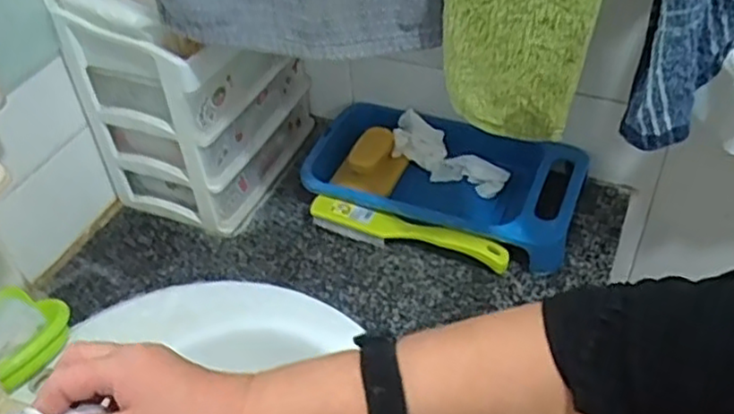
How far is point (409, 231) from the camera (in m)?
0.780
